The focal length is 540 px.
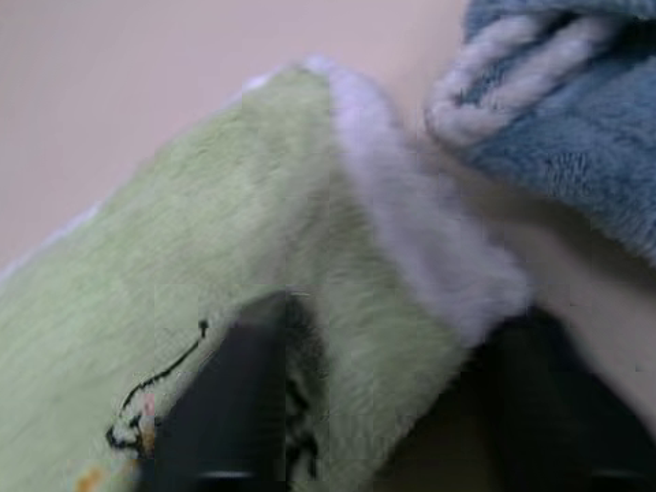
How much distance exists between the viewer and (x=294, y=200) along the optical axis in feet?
0.379

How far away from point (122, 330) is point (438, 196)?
8.2cm

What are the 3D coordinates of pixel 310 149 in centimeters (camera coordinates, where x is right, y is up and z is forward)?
(-0.4, 2.1, 11.9)

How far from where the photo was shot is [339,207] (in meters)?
0.100

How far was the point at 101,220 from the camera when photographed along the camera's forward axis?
151 mm

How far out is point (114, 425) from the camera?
0.372 ft

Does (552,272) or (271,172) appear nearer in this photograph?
(552,272)

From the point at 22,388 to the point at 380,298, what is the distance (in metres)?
0.103

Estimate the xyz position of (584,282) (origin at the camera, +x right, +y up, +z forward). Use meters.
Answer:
(0.040, -0.006, 0.084)

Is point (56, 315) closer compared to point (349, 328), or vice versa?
point (349, 328)

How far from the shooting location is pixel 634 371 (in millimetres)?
77

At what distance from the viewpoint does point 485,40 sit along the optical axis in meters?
0.075

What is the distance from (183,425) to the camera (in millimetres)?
65

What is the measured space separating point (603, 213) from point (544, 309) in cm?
1.6

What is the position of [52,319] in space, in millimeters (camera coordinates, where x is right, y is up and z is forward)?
(-73, -20, 141)

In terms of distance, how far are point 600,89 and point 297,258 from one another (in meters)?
0.058

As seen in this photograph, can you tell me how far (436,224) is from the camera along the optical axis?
8.7 centimetres

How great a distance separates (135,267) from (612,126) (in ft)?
0.363

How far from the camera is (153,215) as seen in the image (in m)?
0.142

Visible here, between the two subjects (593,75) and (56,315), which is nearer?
(593,75)

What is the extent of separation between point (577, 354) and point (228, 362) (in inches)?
1.76
